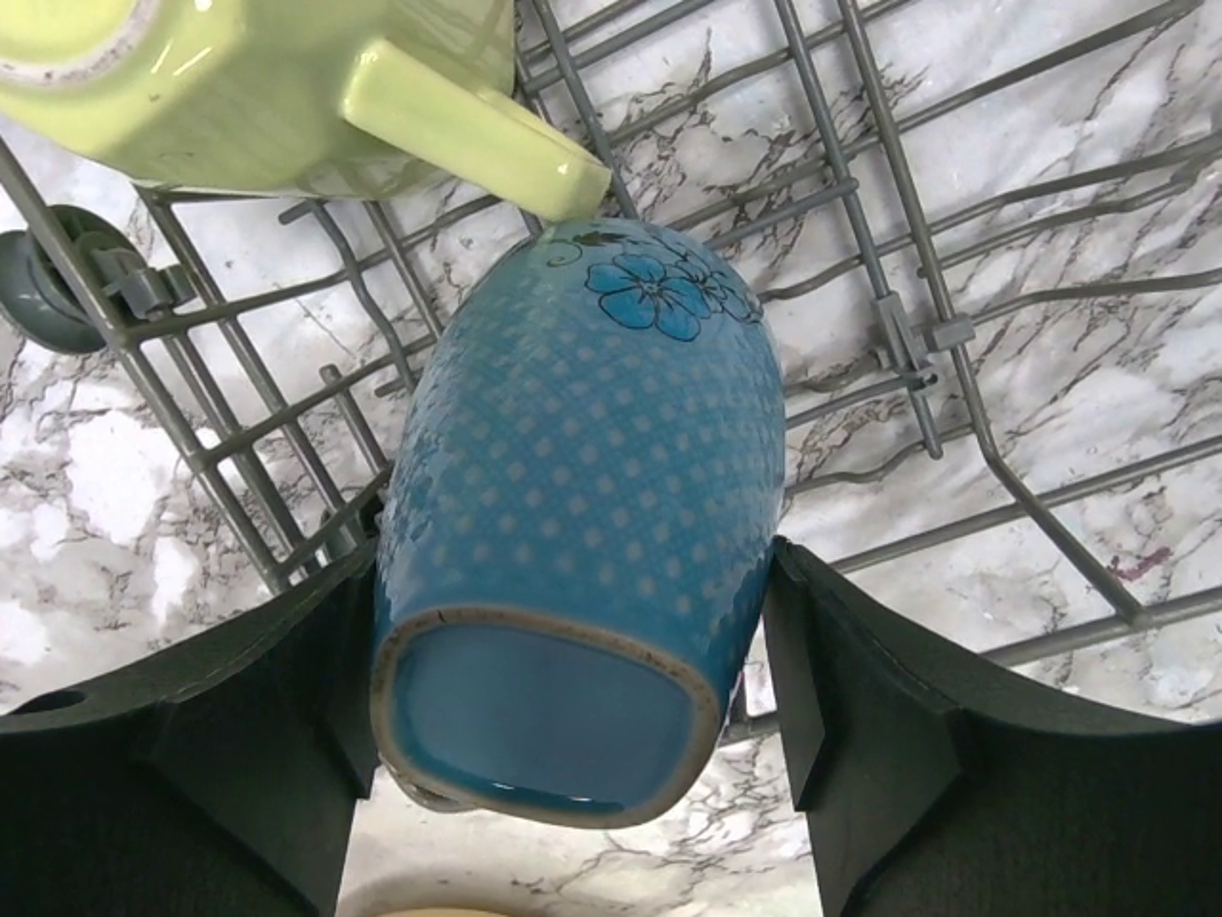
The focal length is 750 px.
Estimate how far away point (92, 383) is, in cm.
26.1
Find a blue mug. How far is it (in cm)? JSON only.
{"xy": [583, 514], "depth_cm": 10.5}
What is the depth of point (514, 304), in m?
0.132
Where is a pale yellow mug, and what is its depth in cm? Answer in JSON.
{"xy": [249, 96], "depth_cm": 11.2}
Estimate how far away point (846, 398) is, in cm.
22.9
